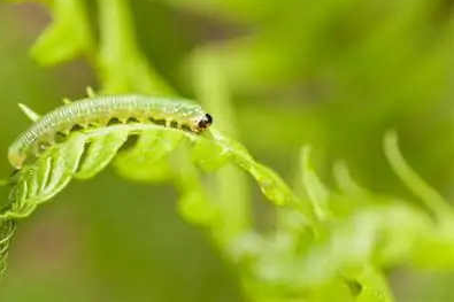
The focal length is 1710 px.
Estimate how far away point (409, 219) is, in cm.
19.3
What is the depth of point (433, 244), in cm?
18.9
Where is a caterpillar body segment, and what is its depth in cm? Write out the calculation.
Location: (105, 116)
Edge pixels: (10, 146), (201, 107)
Size in the image = √((201 - 10)² + (146 - 107)²) = 195 px
Real size ≈ 1.8 cm
Distance from the camera = focal length · real size / size in the image = 1710 · 1.8 / 195 = 15.8 cm
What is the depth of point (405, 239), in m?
0.19
